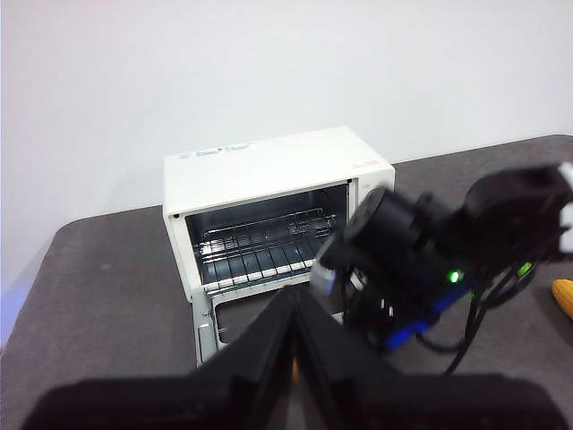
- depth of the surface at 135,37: 81 centimetres
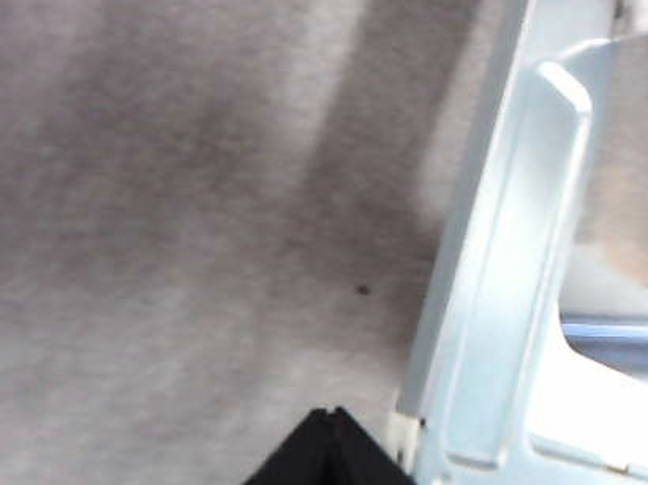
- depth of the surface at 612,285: 25 centimetres
